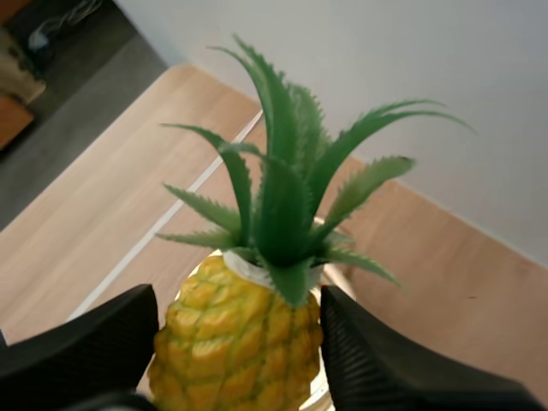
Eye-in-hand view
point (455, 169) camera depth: 274 mm
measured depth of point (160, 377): 101 mm
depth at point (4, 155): 1551 mm
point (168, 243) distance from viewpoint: 416 mm
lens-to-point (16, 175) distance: 1472 mm
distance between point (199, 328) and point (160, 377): 23 mm
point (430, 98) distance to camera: 227 mm
